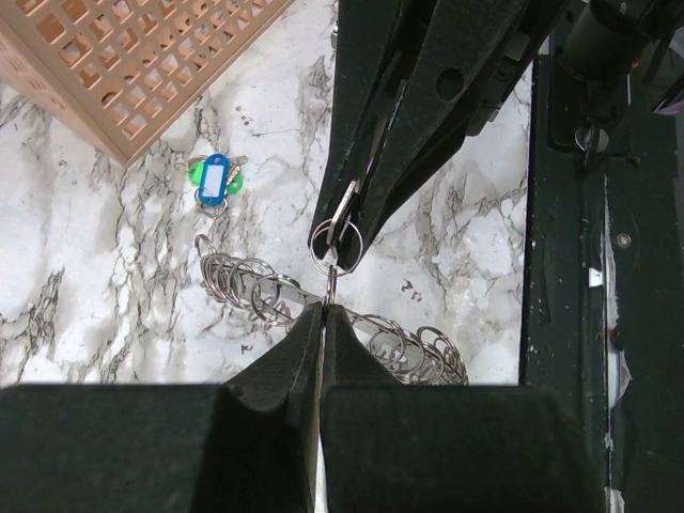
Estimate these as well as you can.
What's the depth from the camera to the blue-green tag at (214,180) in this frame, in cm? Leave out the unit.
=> 36.1
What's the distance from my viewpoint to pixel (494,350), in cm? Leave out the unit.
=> 32.2
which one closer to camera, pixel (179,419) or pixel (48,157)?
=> pixel (179,419)
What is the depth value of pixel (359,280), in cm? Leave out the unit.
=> 34.0
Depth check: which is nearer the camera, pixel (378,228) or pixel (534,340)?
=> pixel (378,228)
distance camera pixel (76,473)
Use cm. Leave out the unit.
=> 2.9
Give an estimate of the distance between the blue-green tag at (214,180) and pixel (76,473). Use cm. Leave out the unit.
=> 35.6
